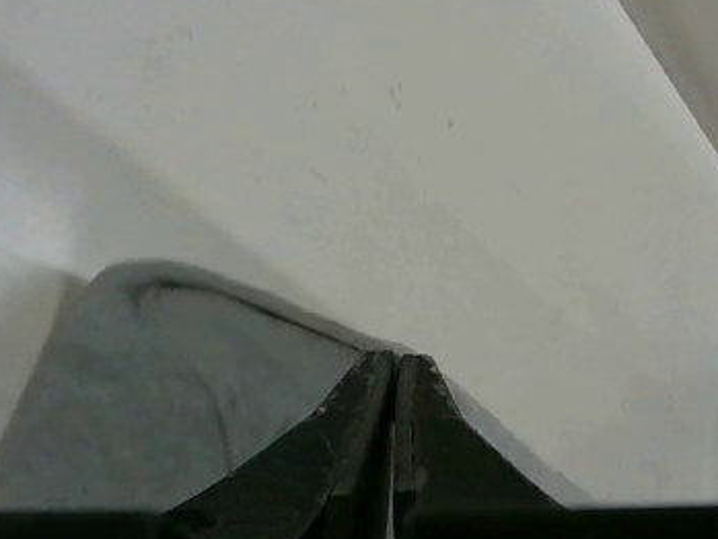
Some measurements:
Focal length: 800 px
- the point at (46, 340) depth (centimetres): 25.1
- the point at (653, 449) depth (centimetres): 54.3
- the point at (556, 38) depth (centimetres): 49.3
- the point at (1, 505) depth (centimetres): 23.7
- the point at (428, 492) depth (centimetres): 8.1
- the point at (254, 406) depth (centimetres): 30.4
